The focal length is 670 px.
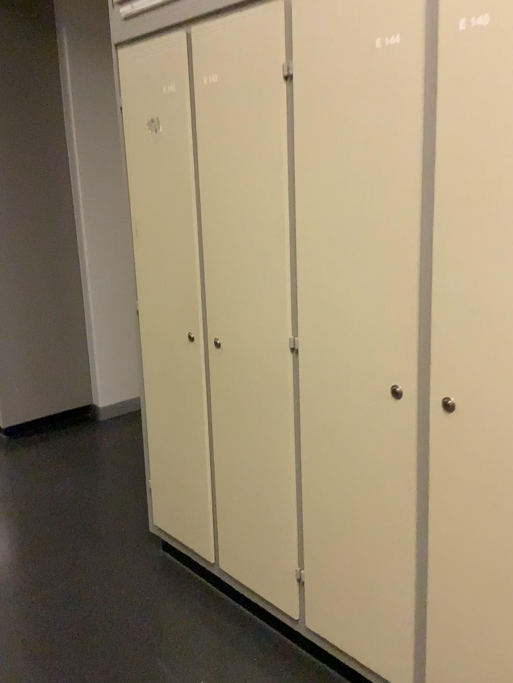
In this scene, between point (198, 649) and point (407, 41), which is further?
point (198, 649)

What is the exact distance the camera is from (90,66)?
3.70 meters

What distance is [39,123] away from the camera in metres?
3.62

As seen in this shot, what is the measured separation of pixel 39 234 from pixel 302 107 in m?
2.52

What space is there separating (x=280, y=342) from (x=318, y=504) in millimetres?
448

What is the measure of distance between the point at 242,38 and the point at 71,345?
8.73ft

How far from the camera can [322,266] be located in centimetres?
166

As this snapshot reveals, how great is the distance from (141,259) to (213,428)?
1.94 ft

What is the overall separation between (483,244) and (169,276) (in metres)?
1.11

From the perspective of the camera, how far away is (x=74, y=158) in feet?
12.4

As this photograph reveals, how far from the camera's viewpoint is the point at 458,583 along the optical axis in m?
1.53

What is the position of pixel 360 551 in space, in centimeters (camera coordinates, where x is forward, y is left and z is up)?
(175, -27, -54)

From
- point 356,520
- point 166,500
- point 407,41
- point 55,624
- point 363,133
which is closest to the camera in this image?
point 407,41

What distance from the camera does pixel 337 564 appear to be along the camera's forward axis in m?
1.83

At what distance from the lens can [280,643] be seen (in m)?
2.09

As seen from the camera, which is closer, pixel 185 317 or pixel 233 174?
pixel 233 174

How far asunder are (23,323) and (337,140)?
106 inches

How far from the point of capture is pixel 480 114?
1.26 meters

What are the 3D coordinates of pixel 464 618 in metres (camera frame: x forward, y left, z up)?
(1.54, -0.47, -0.62)

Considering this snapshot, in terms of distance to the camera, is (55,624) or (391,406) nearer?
(391,406)

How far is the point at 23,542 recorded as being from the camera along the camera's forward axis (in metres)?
2.70

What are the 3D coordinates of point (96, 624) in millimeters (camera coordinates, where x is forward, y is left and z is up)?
(2206, 515, -912)

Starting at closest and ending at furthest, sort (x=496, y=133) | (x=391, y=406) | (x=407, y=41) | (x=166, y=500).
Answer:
(x=496, y=133), (x=407, y=41), (x=391, y=406), (x=166, y=500)
